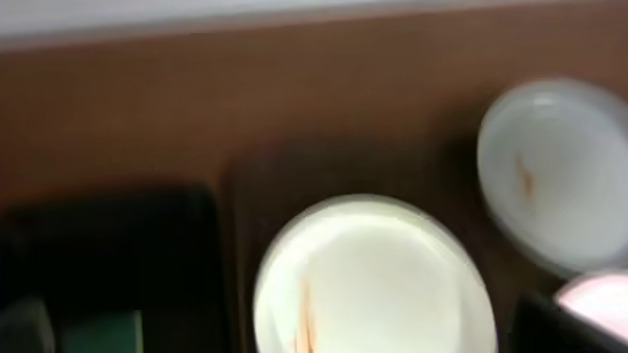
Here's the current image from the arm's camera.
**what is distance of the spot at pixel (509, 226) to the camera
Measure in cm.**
42.6

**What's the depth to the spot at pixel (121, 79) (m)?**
0.495

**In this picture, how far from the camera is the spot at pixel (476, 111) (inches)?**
20.1

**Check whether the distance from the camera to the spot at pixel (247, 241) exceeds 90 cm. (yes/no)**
no

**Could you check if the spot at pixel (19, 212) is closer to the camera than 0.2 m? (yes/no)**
no

